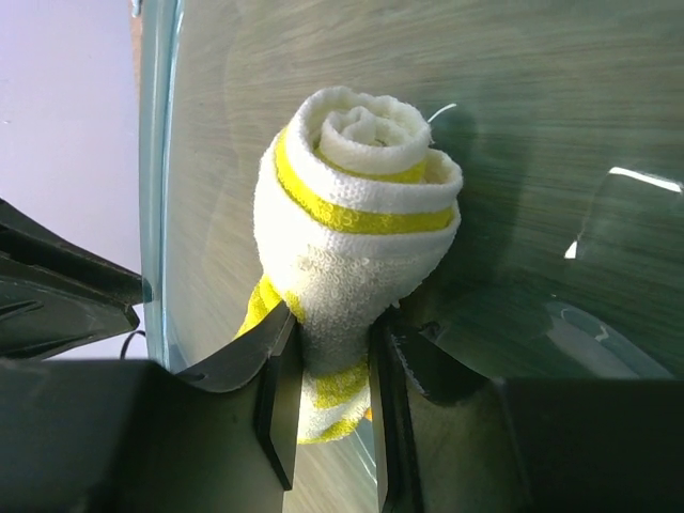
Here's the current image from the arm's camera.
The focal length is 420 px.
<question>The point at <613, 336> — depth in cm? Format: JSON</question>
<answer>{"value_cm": 9.7}</answer>
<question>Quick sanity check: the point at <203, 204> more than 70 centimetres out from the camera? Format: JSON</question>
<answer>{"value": false}</answer>
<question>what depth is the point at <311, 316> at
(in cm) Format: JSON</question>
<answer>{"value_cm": 10.9}</answer>
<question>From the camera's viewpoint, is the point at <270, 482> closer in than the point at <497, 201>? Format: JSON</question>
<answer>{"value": true}</answer>
